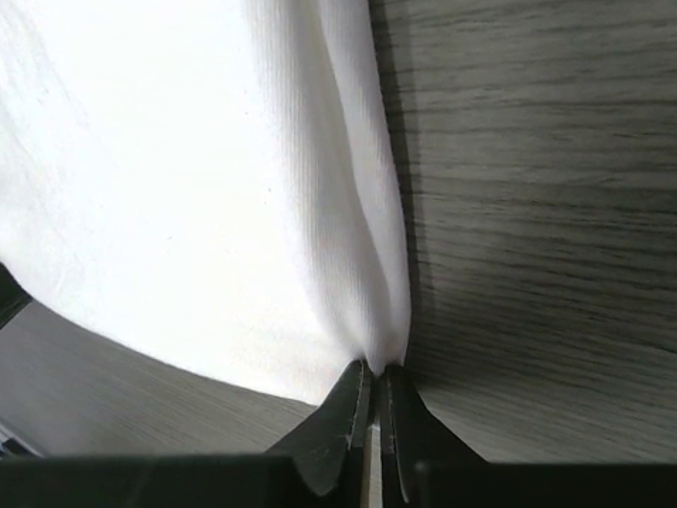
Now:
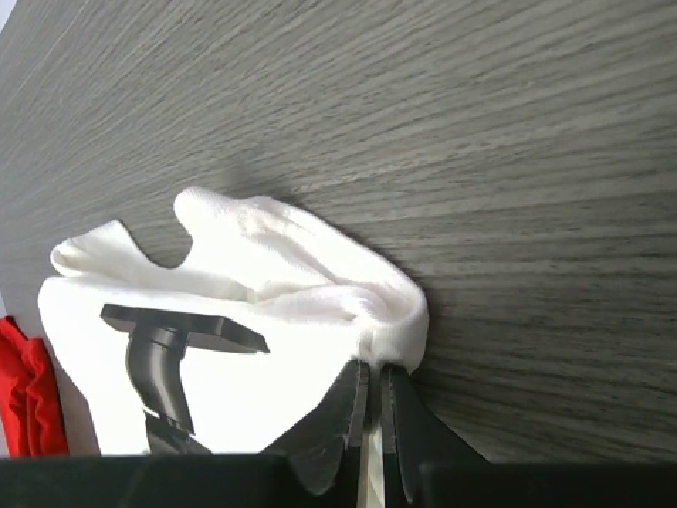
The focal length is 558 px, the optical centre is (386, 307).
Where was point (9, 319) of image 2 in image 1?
out of view
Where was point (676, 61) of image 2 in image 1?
moved
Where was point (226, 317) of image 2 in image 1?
out of view
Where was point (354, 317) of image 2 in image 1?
moved
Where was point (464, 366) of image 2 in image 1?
moved
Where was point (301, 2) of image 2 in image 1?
out of view
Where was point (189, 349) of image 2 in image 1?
out of view
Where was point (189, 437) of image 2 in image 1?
out of view
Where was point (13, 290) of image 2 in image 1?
out of view
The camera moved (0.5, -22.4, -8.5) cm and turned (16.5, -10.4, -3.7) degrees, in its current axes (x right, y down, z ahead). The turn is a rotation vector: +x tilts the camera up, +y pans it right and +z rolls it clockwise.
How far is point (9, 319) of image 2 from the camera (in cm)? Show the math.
Same point in image 1: out of view, so can't triangulate
Depth ~ 63.7 cm
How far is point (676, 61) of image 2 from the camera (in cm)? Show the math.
Same point in image 1: it moved, so can't triangulate
Depth ~ 8.7 cm
